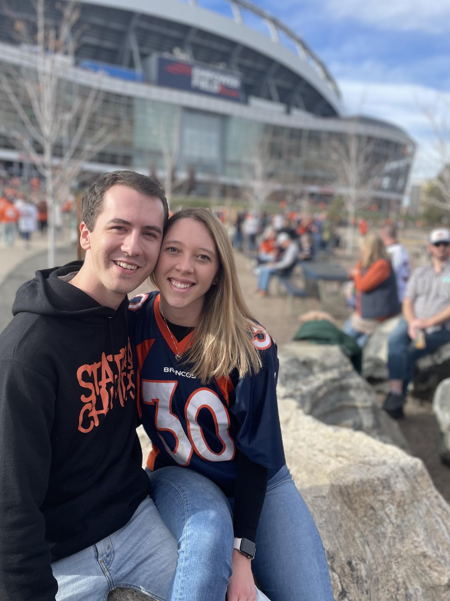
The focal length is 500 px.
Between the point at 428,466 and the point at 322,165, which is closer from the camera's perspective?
the point at 428,466

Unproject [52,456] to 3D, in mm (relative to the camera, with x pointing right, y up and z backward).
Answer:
(-536, -484, -1554)

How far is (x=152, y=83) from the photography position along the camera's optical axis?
5703 centimetres

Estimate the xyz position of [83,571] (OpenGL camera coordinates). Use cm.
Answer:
(-44, -84, -156)

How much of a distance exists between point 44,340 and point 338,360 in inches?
131

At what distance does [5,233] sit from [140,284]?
1477cm

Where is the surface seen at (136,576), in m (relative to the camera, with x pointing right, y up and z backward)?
(-0.29, -0.91, -1.65)

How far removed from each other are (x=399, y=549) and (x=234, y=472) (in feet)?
3.33

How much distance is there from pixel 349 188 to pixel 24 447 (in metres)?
26.6

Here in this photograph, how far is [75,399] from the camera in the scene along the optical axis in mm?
1557

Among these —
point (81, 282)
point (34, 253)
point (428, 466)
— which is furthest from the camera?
point (34, 253)

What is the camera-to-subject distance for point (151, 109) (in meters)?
54.4

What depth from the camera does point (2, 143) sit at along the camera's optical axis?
158 feet

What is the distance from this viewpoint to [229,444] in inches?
75.8

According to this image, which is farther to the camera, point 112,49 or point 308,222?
point 112,49

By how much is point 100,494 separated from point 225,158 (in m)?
60.8

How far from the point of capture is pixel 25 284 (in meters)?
1.70

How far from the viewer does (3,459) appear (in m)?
1.36

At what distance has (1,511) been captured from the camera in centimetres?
135

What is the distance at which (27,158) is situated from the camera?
15362 millimetres

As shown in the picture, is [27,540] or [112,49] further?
[112,49]

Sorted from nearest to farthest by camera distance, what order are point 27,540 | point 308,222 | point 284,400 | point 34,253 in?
point 27,540 → point 284,400 → point 34,253 → point 308,222

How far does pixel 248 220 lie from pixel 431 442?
14704 millimetres
